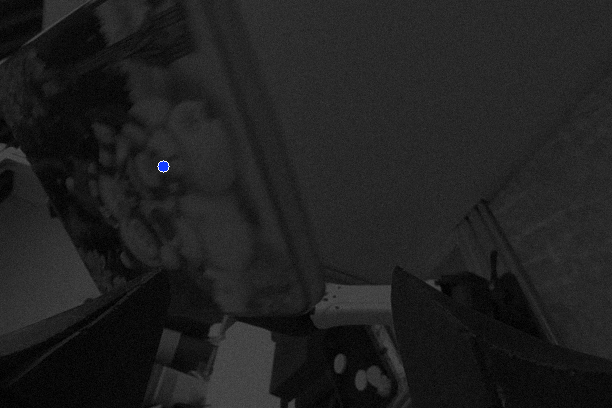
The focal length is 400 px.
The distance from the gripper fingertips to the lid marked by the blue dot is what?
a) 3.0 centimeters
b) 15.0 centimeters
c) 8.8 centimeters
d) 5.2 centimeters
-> c
